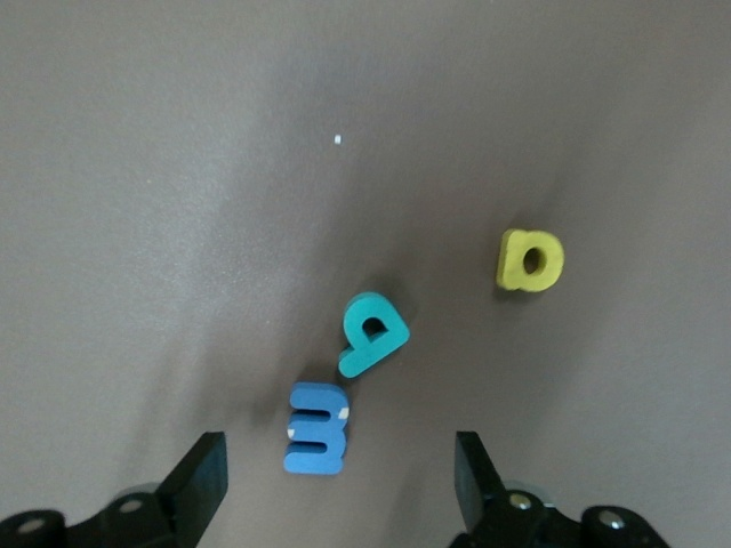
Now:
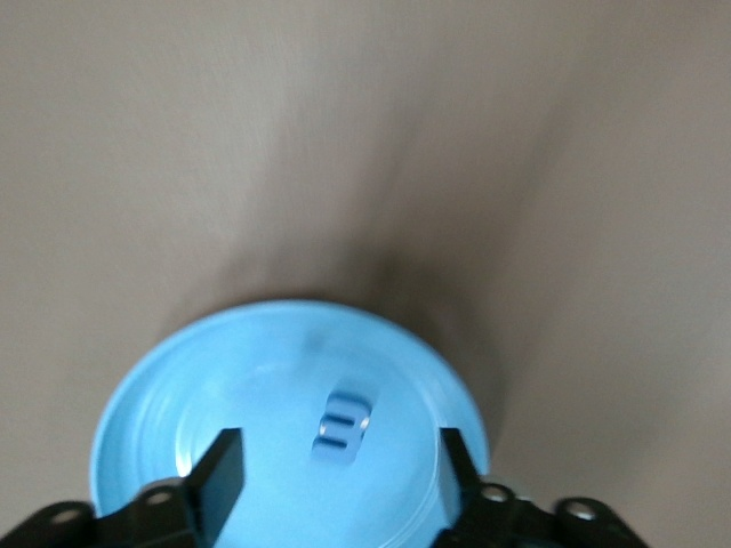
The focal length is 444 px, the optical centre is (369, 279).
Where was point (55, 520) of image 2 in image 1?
on the gripper
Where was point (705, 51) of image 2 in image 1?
[507, 436]
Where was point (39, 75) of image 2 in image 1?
out of view
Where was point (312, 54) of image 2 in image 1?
[54, 466]
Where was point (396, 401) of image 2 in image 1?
out of view
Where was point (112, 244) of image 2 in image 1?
out of view
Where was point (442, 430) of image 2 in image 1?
on the gripper
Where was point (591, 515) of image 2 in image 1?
on the gripper
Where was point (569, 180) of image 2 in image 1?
out of view
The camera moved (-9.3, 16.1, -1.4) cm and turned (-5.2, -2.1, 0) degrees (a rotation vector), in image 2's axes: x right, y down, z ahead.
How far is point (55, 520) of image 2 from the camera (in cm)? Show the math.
In image 1: it moves with the camera, so can't triangulate
Estimated depth ≈ 10.0 cm
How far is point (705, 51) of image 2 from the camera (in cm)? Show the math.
In image 1: (507, 436)
Lens distortion: small
Corrected for the turn = (507, 436) rotated by (5.2, 2.1, 0) degrees = (521, 394)
Parallax in y = 394 - 51 = 343 px
Pixels from centre = 394 - 279 = 115 px
Depth = (focal length × move down - pixels from centre × move ahead) / parallax = (444 × 16.1 - 115 × (-1.4)) / 343 = (7148.4 - (-161)) / 343 = 7309.4 / 343 = 21.3 cm
